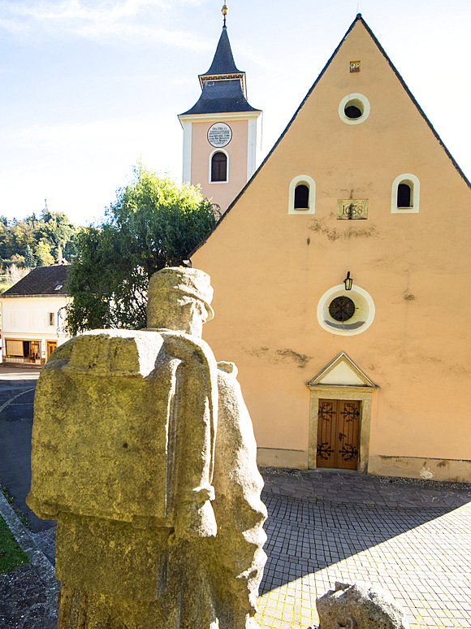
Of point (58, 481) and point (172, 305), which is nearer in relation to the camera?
point (58, 481)

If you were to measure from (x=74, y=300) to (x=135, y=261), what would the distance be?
2837mm

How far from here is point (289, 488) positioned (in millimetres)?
9358

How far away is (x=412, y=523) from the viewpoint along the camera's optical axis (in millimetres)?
8032

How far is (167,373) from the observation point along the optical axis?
1829mm

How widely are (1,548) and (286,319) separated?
8231mm

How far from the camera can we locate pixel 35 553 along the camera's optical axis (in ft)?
19.4

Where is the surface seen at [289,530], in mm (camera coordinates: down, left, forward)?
(4267, -1065, 7325)

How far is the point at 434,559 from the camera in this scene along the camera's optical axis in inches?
264

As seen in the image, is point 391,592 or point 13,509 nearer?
point 391,592

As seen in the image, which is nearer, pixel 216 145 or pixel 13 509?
pixel 13 509

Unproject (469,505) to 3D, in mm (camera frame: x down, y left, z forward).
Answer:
(4588, -5613, 9137)

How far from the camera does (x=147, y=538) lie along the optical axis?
5.92 feet

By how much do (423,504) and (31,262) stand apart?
197ft

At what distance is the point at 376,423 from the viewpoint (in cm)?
1054

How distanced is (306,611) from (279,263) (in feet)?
27.0

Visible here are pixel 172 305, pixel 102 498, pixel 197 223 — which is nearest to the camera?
pixel 102 498

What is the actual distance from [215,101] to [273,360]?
58.6 feet

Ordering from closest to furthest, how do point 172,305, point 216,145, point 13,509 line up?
point 172,305 → point 13,509 → point 216,145

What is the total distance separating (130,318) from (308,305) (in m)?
6.65

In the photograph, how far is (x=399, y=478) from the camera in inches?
407

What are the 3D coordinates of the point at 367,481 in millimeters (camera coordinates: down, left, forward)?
(4478, -3518, 10117)

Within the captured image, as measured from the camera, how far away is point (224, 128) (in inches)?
871
